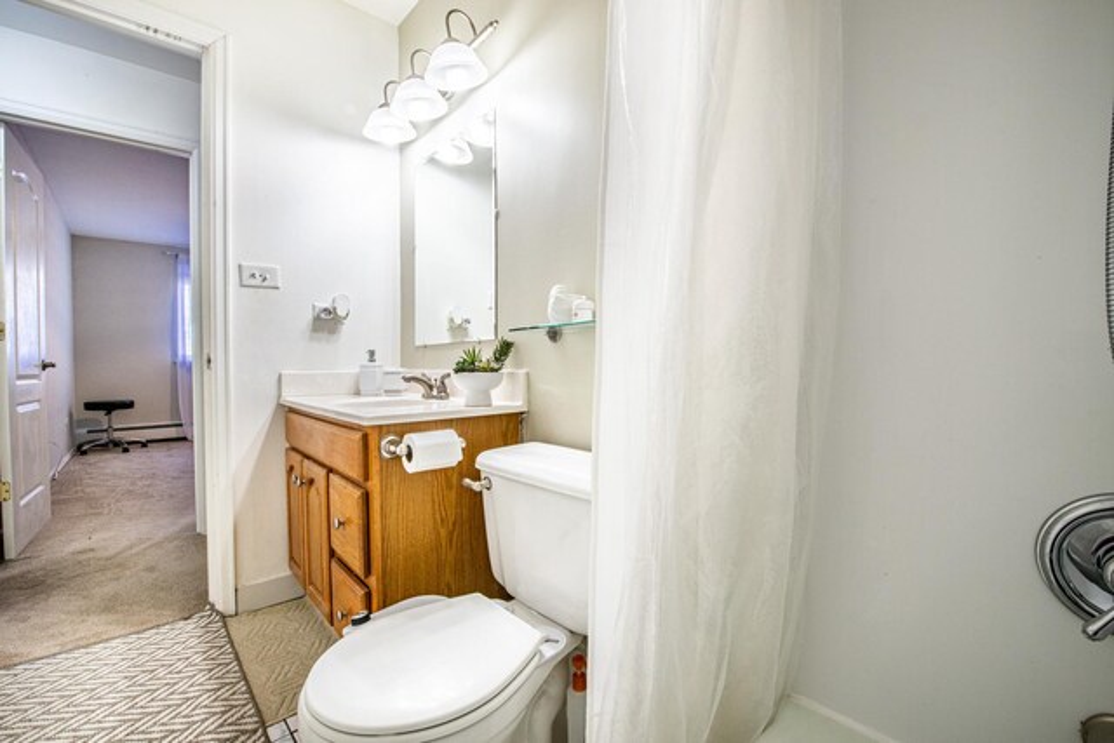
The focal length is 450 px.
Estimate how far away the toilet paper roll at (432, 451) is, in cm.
109.6
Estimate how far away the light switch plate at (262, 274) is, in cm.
177.7
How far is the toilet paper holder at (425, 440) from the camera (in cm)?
112.7
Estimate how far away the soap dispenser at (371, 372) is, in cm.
190.7
